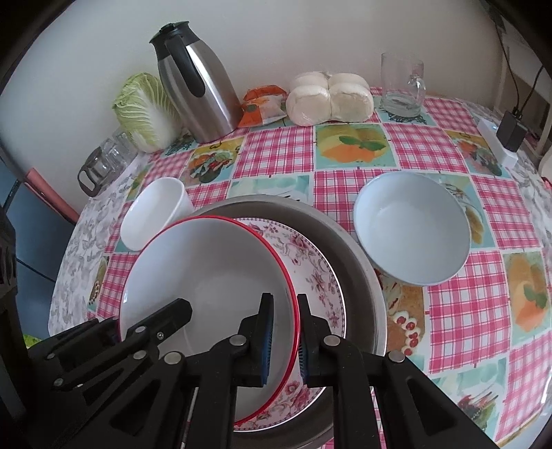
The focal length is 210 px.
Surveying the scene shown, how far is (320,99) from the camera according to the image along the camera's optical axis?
274 millimetres

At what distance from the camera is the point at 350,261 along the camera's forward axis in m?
0.148

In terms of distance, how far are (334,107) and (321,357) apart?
13.64 inches

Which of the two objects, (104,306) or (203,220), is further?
(104,306)

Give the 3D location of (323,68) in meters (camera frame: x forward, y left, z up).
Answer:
(0.371, -0.104, 0.415)

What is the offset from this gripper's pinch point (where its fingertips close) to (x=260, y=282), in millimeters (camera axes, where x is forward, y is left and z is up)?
(6, 14, 11)

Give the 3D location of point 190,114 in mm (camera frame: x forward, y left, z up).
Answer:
(334, 175, 254)

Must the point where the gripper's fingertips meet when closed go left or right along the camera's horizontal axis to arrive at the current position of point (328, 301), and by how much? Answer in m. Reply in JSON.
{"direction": "right", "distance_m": 0.035}

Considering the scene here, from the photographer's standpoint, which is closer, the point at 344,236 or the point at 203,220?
the point at 203,220

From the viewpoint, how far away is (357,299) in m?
0.136

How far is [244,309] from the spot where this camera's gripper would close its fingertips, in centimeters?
2.9

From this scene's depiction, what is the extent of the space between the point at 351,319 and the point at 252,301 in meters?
0.068

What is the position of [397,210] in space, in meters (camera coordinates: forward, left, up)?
(0.185, -0.117, 0.032)

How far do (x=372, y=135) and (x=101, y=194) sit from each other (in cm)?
68.7

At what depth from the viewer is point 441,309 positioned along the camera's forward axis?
156 millimetres

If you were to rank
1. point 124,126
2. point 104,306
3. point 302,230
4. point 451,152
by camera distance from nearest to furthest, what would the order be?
point 302,230 → point 451,152 → point 104,306 → point 124,126

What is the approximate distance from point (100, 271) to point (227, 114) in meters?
0.403

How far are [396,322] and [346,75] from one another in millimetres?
380

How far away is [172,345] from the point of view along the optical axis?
0.420 feet

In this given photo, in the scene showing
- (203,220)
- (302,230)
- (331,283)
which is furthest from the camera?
(302,230)

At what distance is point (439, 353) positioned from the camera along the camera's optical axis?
138 mm

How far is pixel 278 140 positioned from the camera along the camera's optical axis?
0.322 m

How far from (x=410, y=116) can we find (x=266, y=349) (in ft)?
1.417

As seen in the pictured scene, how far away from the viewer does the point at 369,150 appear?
265 mm

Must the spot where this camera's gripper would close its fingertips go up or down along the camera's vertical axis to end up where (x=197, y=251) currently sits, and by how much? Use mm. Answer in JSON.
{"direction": "up", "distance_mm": 31}

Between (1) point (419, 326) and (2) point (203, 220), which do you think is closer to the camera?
(2) point (203, 220)

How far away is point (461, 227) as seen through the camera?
5.49 inches
